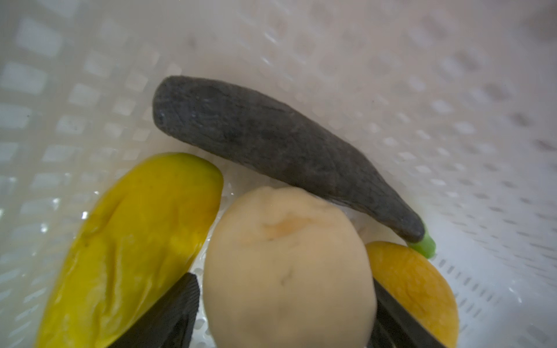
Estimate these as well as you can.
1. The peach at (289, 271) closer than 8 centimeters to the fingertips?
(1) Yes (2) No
1
